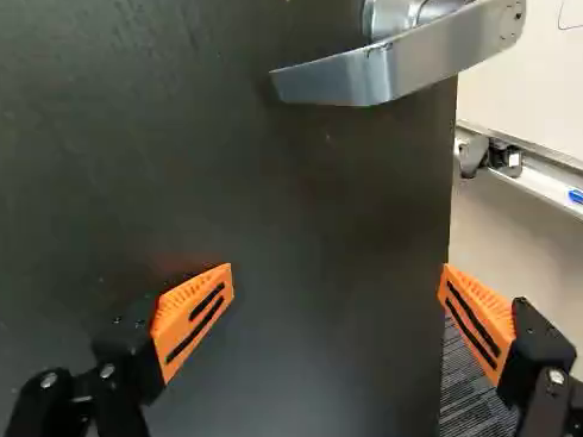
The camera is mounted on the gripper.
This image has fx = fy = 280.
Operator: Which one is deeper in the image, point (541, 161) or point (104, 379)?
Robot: point (541, 161)
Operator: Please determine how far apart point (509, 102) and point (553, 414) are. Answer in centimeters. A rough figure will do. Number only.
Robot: 69
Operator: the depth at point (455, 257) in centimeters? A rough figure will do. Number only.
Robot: 110
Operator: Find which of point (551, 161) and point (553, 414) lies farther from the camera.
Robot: point (551, 161)
